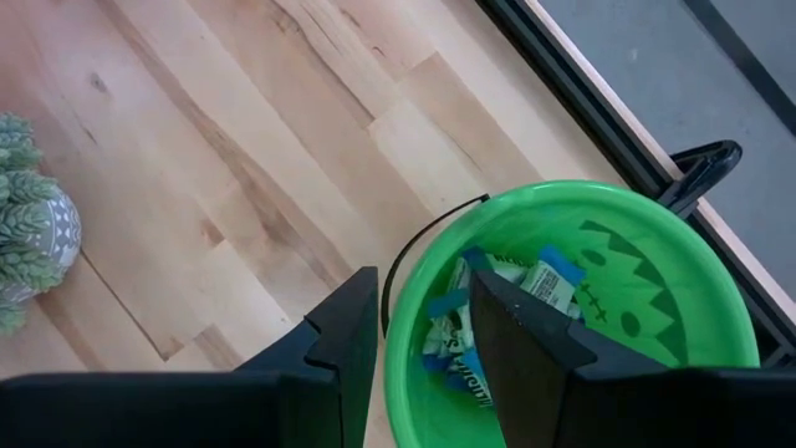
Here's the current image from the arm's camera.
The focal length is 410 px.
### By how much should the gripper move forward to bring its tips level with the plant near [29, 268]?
Approximately 10.1cm

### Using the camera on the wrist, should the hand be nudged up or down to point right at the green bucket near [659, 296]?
Down

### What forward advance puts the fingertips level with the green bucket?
Approximately 9.2cm

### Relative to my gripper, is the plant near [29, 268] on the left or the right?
Left

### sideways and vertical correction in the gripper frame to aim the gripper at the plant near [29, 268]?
Left: 21.2cm; down: 4.5cm

